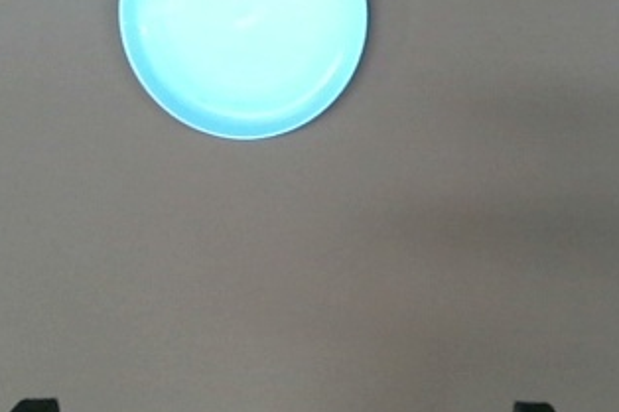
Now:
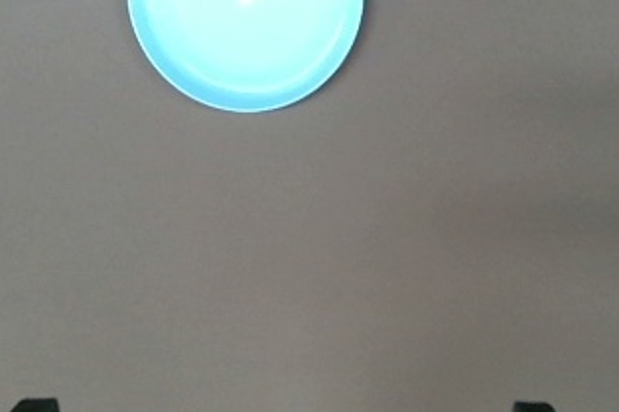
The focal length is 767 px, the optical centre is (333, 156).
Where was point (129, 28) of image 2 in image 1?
[119, 44]
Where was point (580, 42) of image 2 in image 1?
[581, 85]
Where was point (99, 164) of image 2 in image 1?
[79, 183]
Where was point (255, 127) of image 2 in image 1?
[245, 153]
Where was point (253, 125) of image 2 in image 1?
[243, 151]
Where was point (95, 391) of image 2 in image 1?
out of view
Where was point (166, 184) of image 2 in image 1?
[149, 207]
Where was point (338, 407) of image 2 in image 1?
out of view
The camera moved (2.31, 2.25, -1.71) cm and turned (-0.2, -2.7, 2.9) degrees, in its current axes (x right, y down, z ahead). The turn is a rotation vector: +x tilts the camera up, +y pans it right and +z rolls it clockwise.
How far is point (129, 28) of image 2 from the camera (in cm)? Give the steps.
Same point in image 1: (119, 44)
Lens distortion: small
Without the rotation = (119, 44) rotated by (0.2, 2.7, -2.9) degrees = (152, 53)
Shift in y = 53 - 28 = 25 px
Pixels from centre = 53 - 156 = -103 px
Depth = (focal length * move down - pixels from centre * move ahead) / shift = (767 * 2.25 - (-103) * (-1.71)) / 25 = (1725.75 - 176.13) / 25 = 1549.62 / 25 = 62.0 cm
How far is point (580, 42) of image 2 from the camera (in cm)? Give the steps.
Same point in image 1: (581, 85)
Lens distortion: small
Without the rotation = (581, 85) rotated by (0.2, 2.7, -2.9) degrees = (618, 68)
Shift in x = 618 - 580 = 38 px
Pixels from centre = 618 - 333 = 285 px
Depth = (focal length * move right - pixels from centre * move ahead) / shift = (767 * 2.31 - 285 * (-1.71)) / 38 = (1771.77 - (-487.35)) / 38 = 2259.12 / 38 = 59.5 cm
